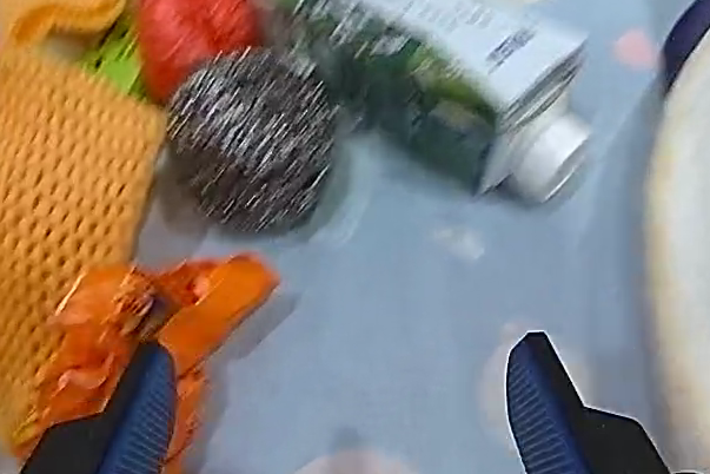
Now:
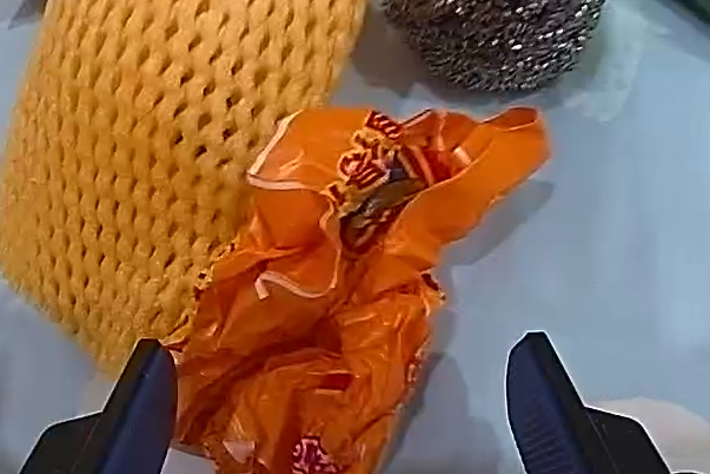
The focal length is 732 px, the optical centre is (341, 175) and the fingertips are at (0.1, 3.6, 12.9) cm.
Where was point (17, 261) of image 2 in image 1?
out of view
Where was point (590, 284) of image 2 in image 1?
[321, 369]
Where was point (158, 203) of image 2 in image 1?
[24, 331]
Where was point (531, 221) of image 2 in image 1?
[282, 324]
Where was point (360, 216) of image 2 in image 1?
[139, 333]
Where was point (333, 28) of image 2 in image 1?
[122, 208]
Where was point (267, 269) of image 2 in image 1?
[67, 372]
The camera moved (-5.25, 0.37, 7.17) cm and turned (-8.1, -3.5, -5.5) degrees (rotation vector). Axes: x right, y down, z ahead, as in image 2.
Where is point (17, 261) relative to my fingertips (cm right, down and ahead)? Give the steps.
Same point in image 1: out of view, so can't triangulate
Depth by eye ≈ 17.2 cm
Right of the camera ≈ -8.3 cm
Down from the camera ≈ 2.2 cm
From the fingertips = (right, down, depth) − fingertips = (-8.3, 2.2, 17.2) − (0.1, 3.6, 12.9) = (-8.4, -1.4, 4.3) cm
Between the fingers? no
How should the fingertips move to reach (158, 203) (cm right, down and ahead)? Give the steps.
Same point in image 1: (24, 331)
Lens distortion: too large to triangulate
Depth by eye ≈ 15.4 cm
Right of the camera = (x − centre x) × depth / focal length = (158 − 341) × 15.4 / 732 = -3.9 cm
Down from the camera = (y − centre y) × depth / focal length = (203 − 175) × 15.4 / 732 = 0.6 cm
From the fingertips = (right, down, depth) − fingertips = (-3.9, 0.6, 15.4) − (0.1, 3.6, 12.9) = (-4.0, -3.0, 2.5) cm
Between the fingers? no
